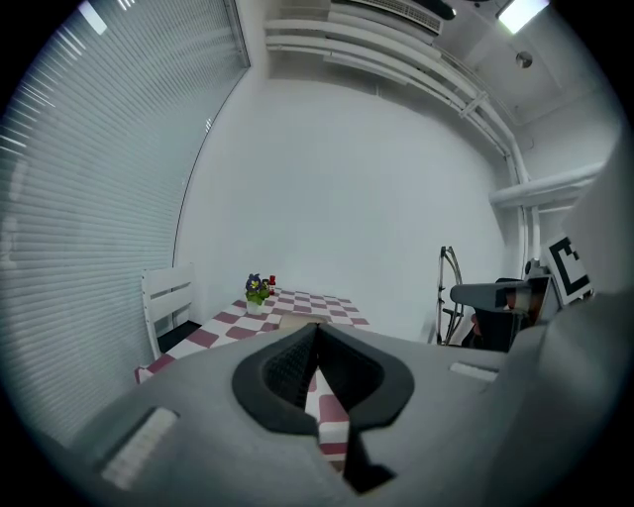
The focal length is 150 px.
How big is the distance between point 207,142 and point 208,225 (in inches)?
20.70

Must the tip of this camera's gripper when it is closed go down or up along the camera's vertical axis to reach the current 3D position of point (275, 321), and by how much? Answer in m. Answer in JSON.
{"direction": "down", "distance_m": 0.197}

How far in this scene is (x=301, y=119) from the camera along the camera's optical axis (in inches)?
36.35

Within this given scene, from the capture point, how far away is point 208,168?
0.728 m

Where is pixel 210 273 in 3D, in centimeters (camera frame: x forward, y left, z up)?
(90.6, 72.7, -14.2)

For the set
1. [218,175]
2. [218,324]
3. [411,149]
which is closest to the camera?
[218,324]

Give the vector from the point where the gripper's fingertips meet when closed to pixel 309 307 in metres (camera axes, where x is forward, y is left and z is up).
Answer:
(0.600, 0.039, -0.213)

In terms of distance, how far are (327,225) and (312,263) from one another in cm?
26.7

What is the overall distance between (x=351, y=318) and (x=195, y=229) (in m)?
0.994

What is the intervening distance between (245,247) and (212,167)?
56.1 cm

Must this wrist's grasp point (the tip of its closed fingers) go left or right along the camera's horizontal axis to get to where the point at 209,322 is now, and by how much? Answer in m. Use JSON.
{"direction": "left", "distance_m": 0.343}

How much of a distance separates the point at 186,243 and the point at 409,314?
5.220ft

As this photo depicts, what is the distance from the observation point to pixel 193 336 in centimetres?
30.2

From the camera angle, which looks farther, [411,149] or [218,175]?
[411,149]

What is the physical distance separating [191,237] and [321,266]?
818mm

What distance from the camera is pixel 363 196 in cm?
96.5

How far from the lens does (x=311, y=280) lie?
953mm

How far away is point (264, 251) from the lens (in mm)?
931

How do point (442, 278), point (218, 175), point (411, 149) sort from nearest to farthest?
point (442, 278)
point (218, 175)
point (411, 149)

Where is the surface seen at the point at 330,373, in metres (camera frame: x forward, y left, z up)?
(0.086, -0.010, -0.082)

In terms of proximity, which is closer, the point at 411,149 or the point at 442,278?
the point at 442,278

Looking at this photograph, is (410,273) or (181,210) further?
(410,273)

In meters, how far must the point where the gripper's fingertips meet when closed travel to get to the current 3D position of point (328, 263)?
0.853

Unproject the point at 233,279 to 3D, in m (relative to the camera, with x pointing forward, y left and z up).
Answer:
(0.919, 0.551, -0.177)

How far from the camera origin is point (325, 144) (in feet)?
3.084

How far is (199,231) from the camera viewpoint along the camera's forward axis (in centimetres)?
79.1

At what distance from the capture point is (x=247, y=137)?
89.5 centimetres
